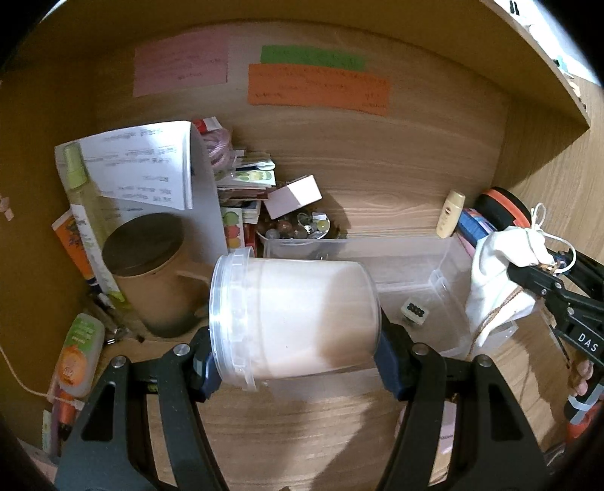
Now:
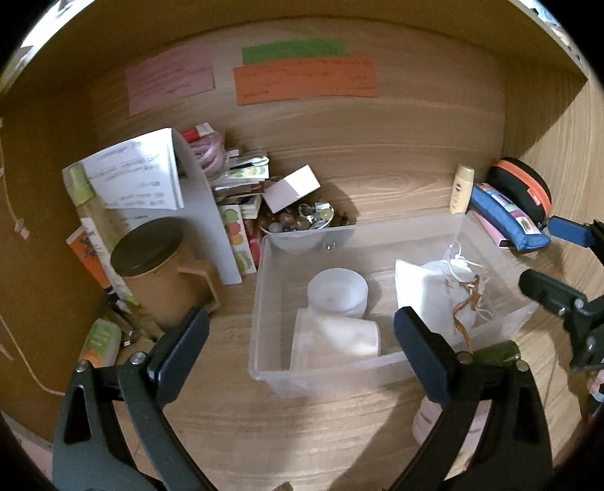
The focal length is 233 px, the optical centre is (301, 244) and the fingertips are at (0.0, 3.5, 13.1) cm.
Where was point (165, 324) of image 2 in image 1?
[156, 325]
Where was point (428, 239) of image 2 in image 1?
[415, 257]
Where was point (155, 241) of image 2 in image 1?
[155, 240]
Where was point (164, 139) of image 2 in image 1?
[181, 133]
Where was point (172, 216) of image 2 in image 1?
[170, 212]
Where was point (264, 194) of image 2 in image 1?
[266, 200]
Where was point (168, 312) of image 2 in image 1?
[162, 314]
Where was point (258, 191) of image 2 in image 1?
[261, 196]
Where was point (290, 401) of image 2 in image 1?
[286, 408]
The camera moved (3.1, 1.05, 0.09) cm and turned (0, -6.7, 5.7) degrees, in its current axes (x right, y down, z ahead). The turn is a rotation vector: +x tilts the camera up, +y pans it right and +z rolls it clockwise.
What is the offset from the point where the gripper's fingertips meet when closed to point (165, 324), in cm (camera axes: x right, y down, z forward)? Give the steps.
Match in image 1: (156, 325)
Lens distortion: large, but it mostly cancels out here
Without the rotation = (156, 325) rotated by (0, 6.7, -5.7) degrees = (199, 332)
Shift in x = 199 - 165 = 34 px
Pixels from centre = 199 - 301 = -102 px
Depth = (focal length * move right - pixels from centre * move ahead) / shift = (233 * 3.1 - (-102) * 0.09) / 34 = (722.3 - (-9.18)) / 34 = 731.48 / 34 = 21.5 cm
Right of the camera ~ -15.1 cm
Down from the camera ~ 8.8 cm
Offset = (right, down, depth) - fingertips = (-15.1, 8.8, 21.5) - (0.0, 3.5, 13.1) = (-15.1, 5.3, 8.4) cm
Between the fingers? no
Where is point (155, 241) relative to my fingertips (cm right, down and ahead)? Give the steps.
Match in image 1: (155, 240)
Lens distortion: large, but it mostly cancels out here
Without the rotation = (155, 240) rotated by (0, 6.7, -5.7) degrees = (191, 253)
Shift in x = 191 - 155 = 36 px
Pixels from centre = 191 - 301 = -110 px
Depth = (focal length * move right - pixels from centre * move ahead) / shift = (233 * 3.1 - (-110) * 0.09) / 36 = (722.3 - (-9.9)) / 36 = 732.2 / 36 = 20.3 cm
Right of the camera ~ -14.9 cm
Down from the camera ~ -0.3 cm
Offset = (right, down, depth) - fingertips = (-14.9, -0.3, 20.3) - (0.0, 3.5, 13.1) = (-14.9, -3.8, 7.2) cm
Between the fingers? no
